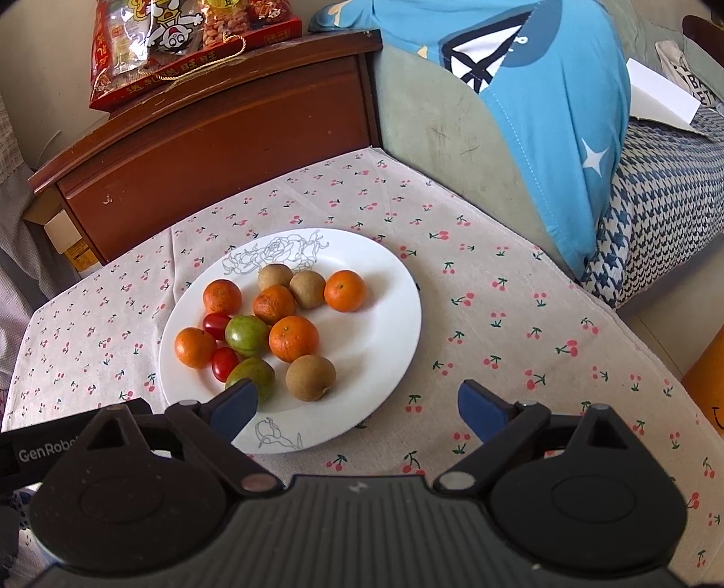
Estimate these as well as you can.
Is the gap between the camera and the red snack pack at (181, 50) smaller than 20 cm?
Nope
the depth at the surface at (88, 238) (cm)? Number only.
36.0
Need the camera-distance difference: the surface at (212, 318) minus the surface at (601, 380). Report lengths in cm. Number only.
6.1
